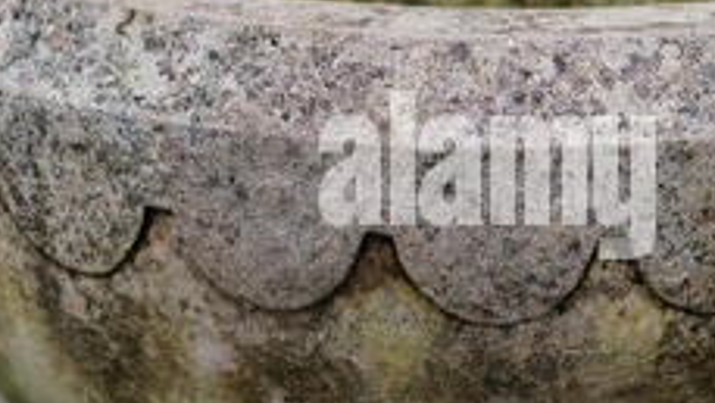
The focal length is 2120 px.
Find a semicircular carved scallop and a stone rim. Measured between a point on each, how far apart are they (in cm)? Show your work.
Semicircular carved scallop: at (498, 267), depth ~ 79.1 cm
Stone rim: at (276, 70), depth ~ 80.1 cm
Difference across the image ~ 11.2 cm
Depth difference = 80.1 - 79.1 = 1.0 cm
Total distance = sqrt(difference across the image**2 + depth difference**2) = sqrt(11.2**2 + 1.0**2) = 11.2 cm
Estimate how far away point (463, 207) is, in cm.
77.9
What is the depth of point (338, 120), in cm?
78.6
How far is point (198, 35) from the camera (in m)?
0.816
